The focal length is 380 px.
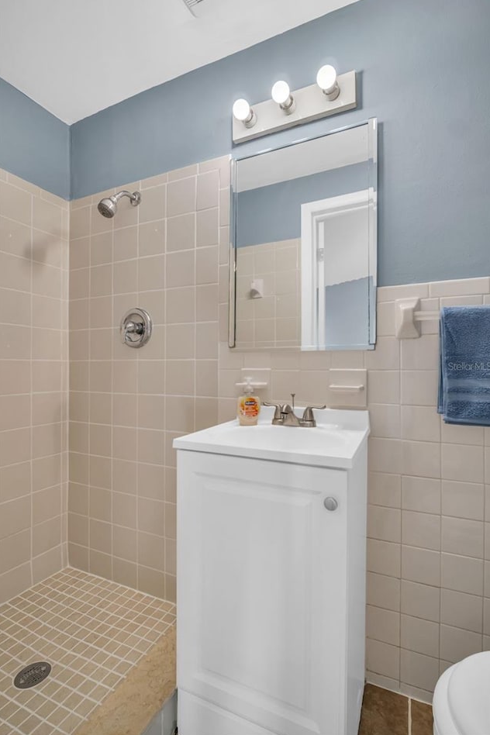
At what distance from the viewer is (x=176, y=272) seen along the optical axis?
1.69 meters

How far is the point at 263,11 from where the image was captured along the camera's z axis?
4.59 ft

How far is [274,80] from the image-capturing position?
1.51 metres

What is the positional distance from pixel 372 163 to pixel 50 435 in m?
1.87

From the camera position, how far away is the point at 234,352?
1.57 m

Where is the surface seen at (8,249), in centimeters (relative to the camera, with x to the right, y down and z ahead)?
(-107, -53, 173)

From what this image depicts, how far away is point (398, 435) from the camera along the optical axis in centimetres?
130

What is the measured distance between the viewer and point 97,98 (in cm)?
184

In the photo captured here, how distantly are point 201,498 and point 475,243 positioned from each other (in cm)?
115

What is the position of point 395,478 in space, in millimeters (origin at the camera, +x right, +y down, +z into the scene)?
(511, 379, 1300)

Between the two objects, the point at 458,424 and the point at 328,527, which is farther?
the point at 458,424

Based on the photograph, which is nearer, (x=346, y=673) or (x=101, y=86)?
(x=346, y=673)

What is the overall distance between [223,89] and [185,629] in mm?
2012

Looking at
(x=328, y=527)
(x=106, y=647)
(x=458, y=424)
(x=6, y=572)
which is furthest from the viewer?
(x=6, y=572)

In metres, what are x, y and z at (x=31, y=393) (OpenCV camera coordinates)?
(-1.02, 0.12, 1.83)

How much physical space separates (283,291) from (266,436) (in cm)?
56

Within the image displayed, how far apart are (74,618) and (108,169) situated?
6.71 feet

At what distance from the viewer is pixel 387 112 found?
1.31 m

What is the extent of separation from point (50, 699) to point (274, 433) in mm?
1080

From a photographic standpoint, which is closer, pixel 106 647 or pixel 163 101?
pixel 106 647

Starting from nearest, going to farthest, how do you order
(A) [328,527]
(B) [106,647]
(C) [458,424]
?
(A) [328,527] → (C) [458,424] → (B) [106,647]

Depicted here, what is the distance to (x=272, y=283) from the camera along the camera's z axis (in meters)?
1.51

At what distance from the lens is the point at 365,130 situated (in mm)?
1340
